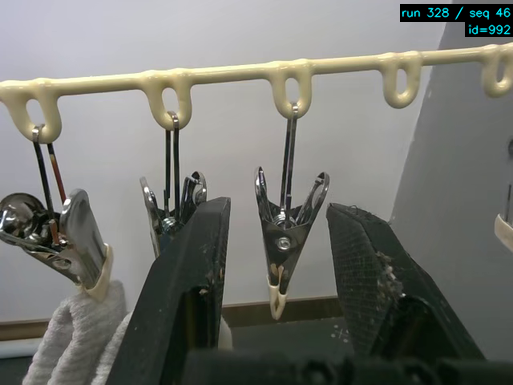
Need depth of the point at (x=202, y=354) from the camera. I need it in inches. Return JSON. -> {"estimate_in": 1.9}
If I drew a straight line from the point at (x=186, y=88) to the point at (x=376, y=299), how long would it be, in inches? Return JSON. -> {"estimate_in": 6.0}
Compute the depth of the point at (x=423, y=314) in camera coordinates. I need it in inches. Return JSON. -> {"estimate_in": 2.5}
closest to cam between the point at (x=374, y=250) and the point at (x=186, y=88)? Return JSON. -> {"estimate": "point at (x=374, y=250)"}
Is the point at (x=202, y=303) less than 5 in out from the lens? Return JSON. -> {"estimate": true}
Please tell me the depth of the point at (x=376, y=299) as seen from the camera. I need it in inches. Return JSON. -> {"estimate_in": 2.7}
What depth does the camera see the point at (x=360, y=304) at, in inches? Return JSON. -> {"estimate_in": 3.0}
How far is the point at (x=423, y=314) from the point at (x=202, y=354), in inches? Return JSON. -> {"estimate_in": 1.7}
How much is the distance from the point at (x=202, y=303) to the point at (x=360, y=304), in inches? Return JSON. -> {"estimate_in": 1.5}
